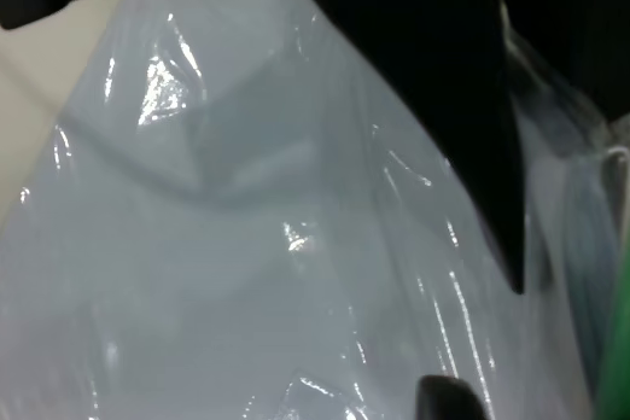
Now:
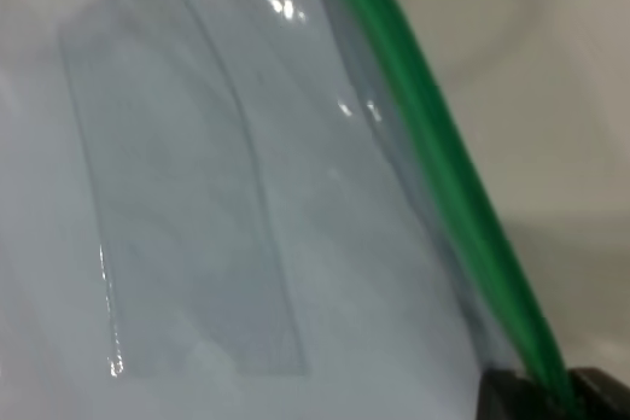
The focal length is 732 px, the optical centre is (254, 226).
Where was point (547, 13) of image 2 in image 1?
out of view
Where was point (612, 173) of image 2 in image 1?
out of view
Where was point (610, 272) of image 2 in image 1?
out of view
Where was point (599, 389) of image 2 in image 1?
on the gripper
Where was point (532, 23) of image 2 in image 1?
out of view
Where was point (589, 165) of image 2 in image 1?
out of view
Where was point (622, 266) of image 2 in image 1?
out of view
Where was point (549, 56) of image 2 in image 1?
out of view
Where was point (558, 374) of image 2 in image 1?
on the gripper
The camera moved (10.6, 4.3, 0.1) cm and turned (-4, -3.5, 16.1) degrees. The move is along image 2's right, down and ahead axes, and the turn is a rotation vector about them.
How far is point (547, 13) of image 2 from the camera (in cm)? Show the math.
In image 1: out of view, so can't triangulate
Depth ≈ 19.0 cm
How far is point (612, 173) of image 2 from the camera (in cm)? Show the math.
In image 1: out of view, so can't triangulate
Depth ≈ 18.5 cm
